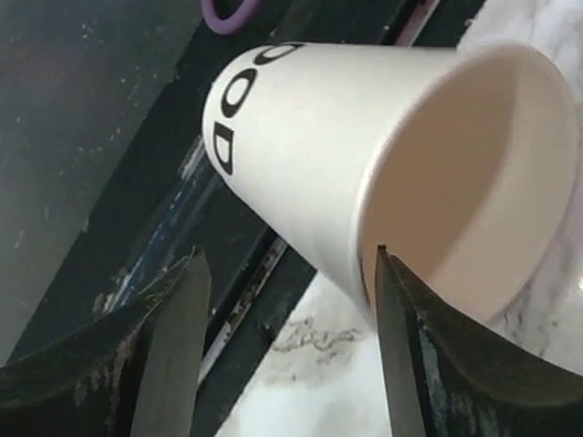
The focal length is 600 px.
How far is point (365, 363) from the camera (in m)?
0.221
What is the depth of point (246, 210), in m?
0.281
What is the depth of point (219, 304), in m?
0.275
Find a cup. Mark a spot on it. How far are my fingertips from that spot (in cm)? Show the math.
Where the fingertips would meet: at (289, 273), depth ~ 14.9 cm
Cup: at (398, 123), depth ~ 13.8 cm
Forward = object depth - fingertip depth = 13.8 - 14.9 = -1.1 cm
Right of the fingertips ~ 2.6 cm
Down from the fingertips ~ -3.6 cm
Straight-line distance = sqrt(forward**2 + right**2 + down**2) = sqrt((-1.1)**2 + 2.6**2 + (-3.6)**2) = 4.6 cm
